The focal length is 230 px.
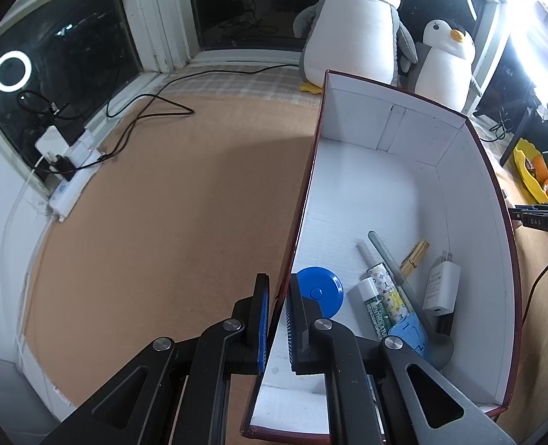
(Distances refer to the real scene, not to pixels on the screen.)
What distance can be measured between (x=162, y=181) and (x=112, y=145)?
0.557 feet

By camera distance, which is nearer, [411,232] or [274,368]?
[274,368]

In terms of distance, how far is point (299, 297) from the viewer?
96 mm

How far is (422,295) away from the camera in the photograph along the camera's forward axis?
0.188m

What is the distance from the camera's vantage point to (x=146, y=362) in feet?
0.182

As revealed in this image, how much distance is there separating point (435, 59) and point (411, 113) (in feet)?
0.597

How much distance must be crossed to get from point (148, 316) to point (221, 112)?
306 millimetres

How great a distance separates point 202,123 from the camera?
0.318m

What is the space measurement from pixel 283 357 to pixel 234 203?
163 mm

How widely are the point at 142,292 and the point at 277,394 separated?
163mm

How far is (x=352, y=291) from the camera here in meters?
0.196

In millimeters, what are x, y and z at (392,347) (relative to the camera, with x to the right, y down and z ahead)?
(41, 43, 62)

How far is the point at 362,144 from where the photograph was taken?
0.281 m

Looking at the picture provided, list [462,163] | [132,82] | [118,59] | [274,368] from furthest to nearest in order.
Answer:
[132,82] > [118,59] > [462,163] > [274,368]

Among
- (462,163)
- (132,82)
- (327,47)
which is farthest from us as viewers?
(132,82)

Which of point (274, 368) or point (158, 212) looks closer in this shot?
point (274, 368)

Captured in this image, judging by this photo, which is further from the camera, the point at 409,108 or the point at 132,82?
the point at 132,82

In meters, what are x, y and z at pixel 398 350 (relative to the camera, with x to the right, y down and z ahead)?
(0.042, 0.044, 0.061)

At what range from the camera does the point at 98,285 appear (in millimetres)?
201

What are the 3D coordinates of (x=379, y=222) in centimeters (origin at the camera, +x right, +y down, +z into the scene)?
(11.4, 0.0, 22.9)

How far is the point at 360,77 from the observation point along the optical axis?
0.201 metres

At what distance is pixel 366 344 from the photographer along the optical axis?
7.1cm

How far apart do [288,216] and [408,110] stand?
193 mm
